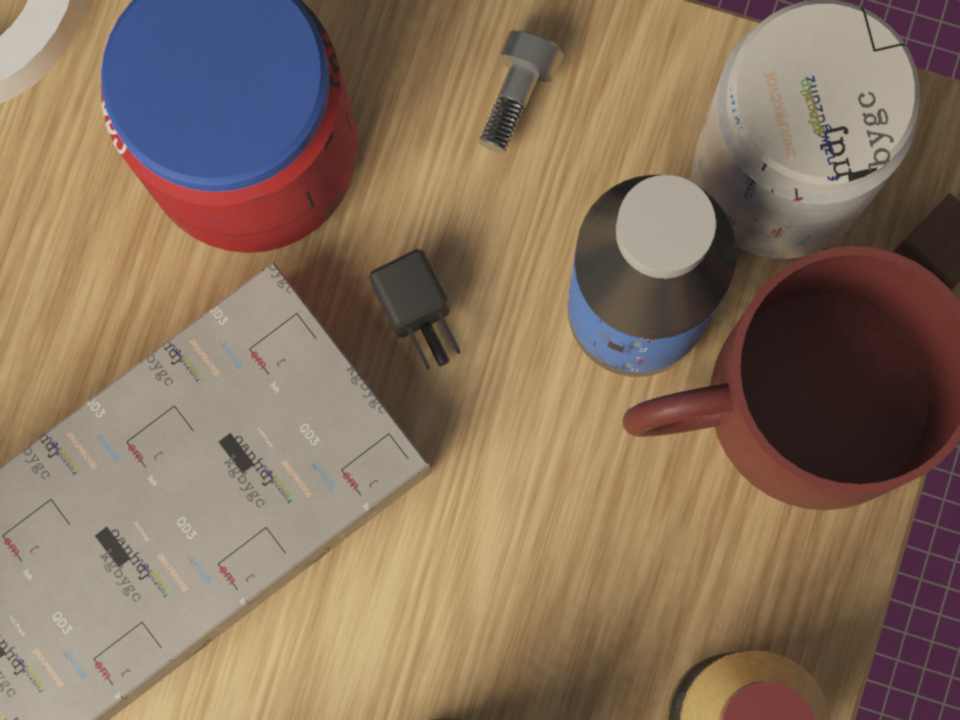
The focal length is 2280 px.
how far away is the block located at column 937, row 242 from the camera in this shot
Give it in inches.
Around 33.2 in
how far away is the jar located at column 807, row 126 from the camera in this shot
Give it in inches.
Around 29.3 in
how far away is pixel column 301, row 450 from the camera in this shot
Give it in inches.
Around 32.4 in
